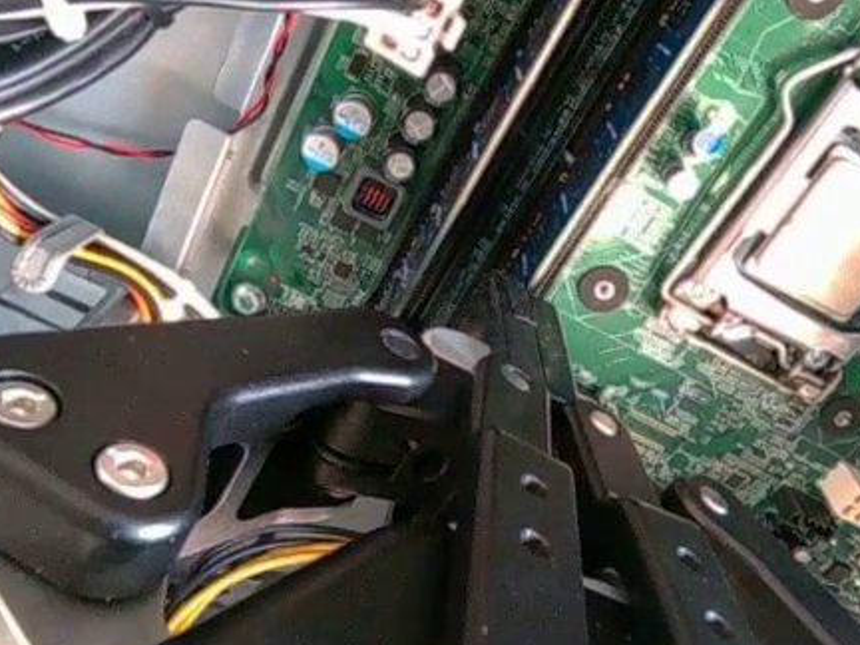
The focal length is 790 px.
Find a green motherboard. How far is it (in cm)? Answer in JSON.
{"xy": [321, 239], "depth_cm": 18.4}
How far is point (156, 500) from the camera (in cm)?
7.2
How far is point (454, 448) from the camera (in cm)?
11.0
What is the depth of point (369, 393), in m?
0.11
